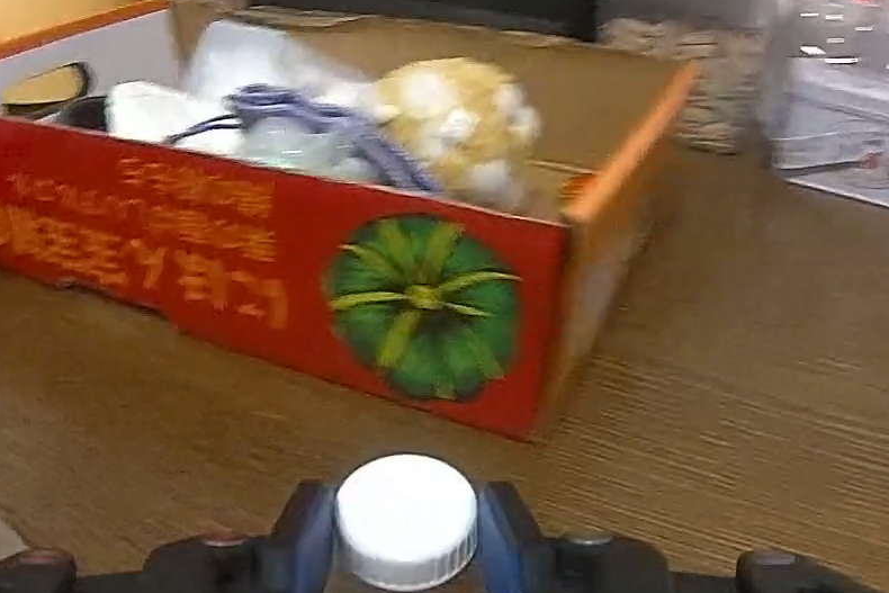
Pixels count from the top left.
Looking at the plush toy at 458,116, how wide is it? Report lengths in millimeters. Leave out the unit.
61
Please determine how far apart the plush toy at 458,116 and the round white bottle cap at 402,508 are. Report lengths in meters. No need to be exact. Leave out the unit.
0.18
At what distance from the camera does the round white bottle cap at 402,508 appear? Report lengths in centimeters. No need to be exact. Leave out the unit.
14
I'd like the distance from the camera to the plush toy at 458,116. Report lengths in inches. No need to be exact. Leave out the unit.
11
